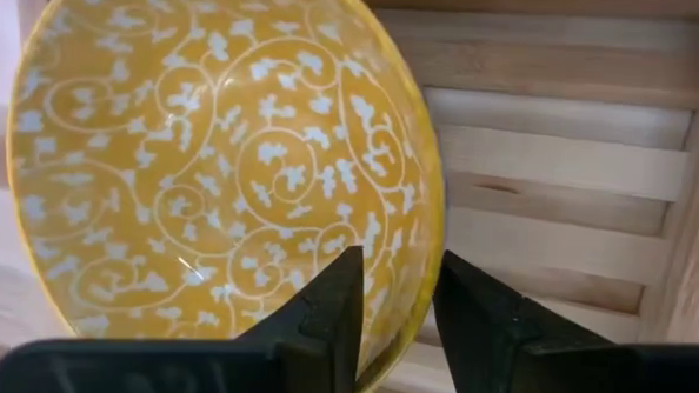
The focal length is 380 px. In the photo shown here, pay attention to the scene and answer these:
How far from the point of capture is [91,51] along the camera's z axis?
11.7 cm

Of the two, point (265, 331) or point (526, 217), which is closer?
point (265, 331)

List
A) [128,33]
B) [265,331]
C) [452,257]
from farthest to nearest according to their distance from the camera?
[128,33], [452,257], [265,331]

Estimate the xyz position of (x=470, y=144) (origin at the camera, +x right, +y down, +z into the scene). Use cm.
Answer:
(4.1, -1.8, 12.7)

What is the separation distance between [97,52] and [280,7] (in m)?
0.058

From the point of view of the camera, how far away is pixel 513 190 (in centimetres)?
12.5

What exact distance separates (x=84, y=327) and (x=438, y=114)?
0.422 ft

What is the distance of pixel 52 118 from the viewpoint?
119 millimetres

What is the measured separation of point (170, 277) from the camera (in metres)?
0.133

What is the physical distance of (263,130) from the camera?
0.439ft

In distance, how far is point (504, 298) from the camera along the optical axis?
71mm

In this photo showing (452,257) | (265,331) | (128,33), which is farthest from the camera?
(128,33)

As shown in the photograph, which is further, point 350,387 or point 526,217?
point 526,217

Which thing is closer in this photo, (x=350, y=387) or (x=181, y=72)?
(x=350, y=387)

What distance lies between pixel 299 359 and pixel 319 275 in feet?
0.139

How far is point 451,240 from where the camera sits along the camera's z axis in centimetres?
13.5

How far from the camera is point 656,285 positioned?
0.115 meters

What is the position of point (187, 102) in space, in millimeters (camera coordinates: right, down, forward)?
(-55, -32, 133)

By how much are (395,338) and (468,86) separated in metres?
0.082

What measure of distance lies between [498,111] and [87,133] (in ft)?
0.438

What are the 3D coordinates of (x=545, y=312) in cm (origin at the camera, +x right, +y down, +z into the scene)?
(3.4, 2.0, 6.5)

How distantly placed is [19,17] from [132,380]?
21.4 cm

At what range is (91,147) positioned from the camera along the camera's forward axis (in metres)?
0.128
